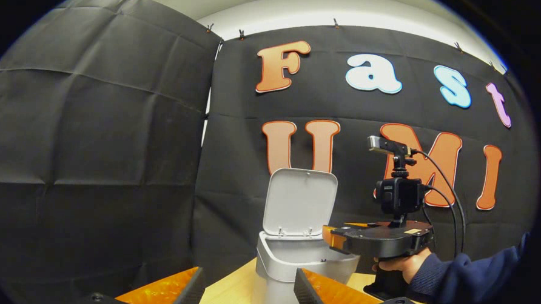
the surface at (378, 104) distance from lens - 67.2 centimeters
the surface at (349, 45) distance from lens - 75.7 centimeters
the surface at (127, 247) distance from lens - 47.2 centimeters
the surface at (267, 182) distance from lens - 86.1 centimeters
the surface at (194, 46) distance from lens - 81.7 centimeters
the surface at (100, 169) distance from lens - 43.0 centimeters
